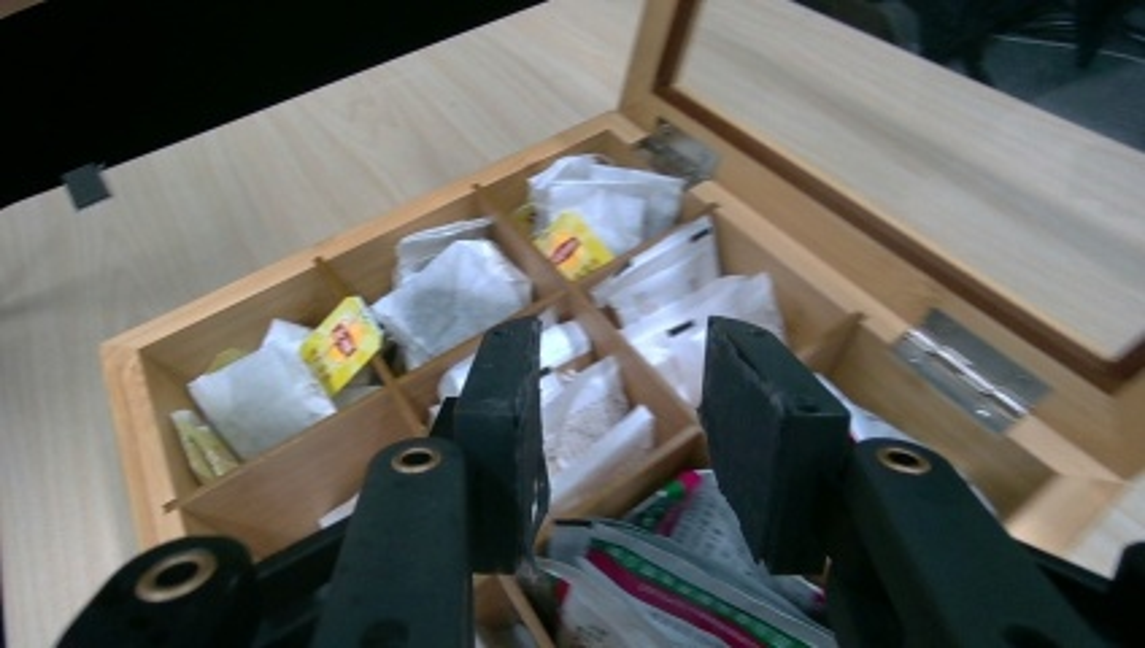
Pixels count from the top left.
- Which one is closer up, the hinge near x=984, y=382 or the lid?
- The hinge.
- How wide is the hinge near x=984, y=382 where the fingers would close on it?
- 19mm.
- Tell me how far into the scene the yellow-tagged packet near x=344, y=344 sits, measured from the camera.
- 199mm.
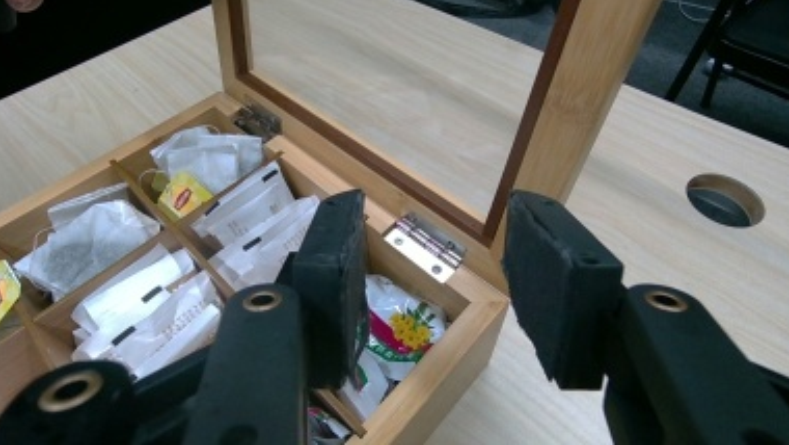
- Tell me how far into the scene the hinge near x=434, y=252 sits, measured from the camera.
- 213mm.
